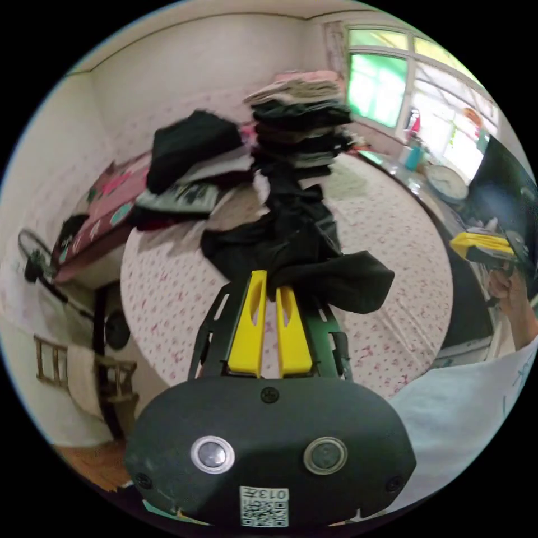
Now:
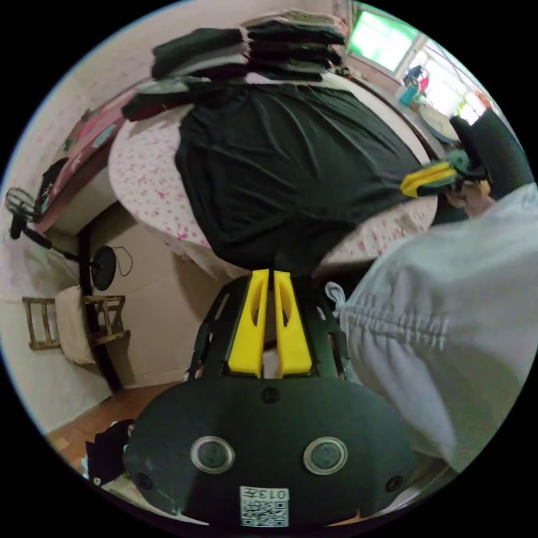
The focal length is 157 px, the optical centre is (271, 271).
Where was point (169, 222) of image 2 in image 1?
hidden
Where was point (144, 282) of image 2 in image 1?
hidden
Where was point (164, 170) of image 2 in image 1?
[175, 324]
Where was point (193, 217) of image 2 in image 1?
hidden
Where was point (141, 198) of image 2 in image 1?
[157, 349]
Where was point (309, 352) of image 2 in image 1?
on the gripper
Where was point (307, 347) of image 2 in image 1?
on the gripper
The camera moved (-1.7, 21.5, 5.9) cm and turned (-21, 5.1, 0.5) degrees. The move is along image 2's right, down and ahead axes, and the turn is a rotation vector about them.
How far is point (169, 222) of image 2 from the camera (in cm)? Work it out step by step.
Match in image 1: hidden, so can't triangulate
Depth by eye: about 22.6 cm
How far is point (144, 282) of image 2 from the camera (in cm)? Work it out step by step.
Match in image 1: hidden, so can't triangulate
Depth by eye: about 91.0 cm
